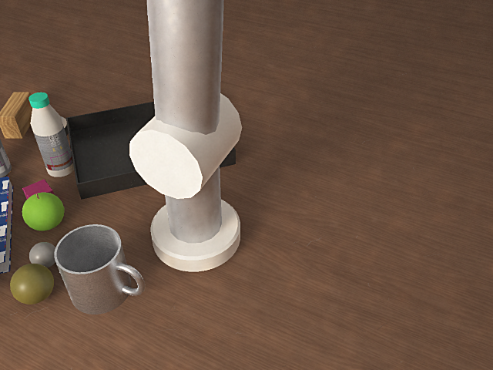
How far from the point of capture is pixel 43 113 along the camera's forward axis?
2.664 ft

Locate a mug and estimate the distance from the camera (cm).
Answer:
[100, 282], 63.5 cm

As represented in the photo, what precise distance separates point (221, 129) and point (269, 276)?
0.24m

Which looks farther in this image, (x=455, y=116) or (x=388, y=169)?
(x=455, y=116)

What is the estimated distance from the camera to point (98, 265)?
0.73 metres

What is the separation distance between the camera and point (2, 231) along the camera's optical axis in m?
0.76

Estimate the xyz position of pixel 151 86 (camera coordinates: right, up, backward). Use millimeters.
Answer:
(-223, 230, -1132)

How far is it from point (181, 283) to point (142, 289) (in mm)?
76

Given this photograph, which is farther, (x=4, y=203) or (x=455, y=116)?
(x=455, y=116)

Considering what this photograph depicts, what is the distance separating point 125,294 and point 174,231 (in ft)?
0.37

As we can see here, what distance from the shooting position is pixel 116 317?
2.206 feet

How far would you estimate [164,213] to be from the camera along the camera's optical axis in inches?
30.53

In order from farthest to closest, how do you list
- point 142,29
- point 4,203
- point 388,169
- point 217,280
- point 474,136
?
point 142,29, point 474,136, point 388,169, point 4,203, point 217,280

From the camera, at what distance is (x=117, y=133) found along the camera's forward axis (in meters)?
0.99

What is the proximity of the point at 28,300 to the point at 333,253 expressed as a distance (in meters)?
0.45

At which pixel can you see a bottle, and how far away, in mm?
(50, 136), 833 mm

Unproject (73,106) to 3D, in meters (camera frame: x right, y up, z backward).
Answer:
(-0.382, 0.173, -1.067)

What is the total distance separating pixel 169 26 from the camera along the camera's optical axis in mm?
498

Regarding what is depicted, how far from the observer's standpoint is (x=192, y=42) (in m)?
0.51
